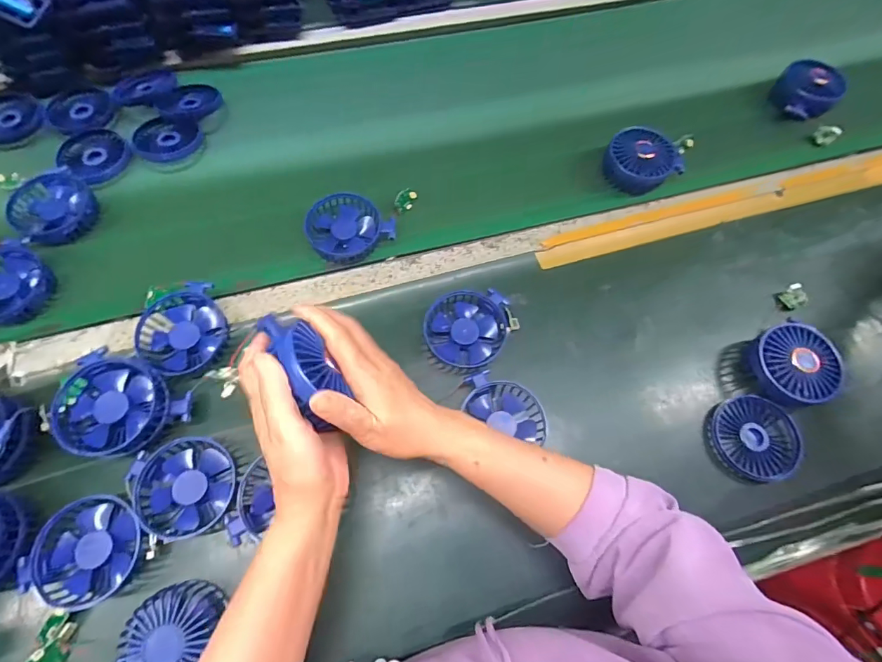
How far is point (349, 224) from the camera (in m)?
0.527
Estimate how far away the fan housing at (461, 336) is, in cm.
49.2
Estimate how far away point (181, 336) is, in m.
0.459
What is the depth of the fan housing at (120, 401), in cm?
42.7
